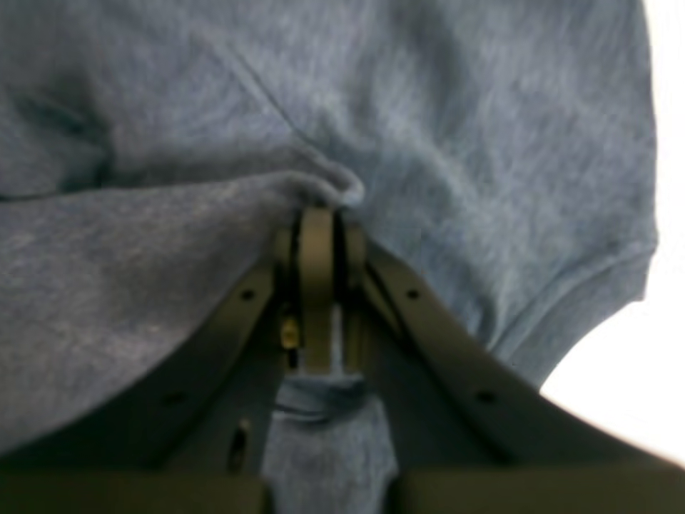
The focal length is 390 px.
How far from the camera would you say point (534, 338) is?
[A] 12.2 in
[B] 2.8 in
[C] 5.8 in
C
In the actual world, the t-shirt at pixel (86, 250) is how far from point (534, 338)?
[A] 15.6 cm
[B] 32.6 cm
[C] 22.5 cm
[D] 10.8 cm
A
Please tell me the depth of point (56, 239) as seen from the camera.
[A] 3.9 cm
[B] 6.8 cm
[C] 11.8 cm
C
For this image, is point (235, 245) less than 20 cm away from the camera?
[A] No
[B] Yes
B
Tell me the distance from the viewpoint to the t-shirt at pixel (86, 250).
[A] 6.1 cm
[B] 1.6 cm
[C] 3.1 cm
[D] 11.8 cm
D
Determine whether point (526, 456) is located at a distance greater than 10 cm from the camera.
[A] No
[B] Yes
A
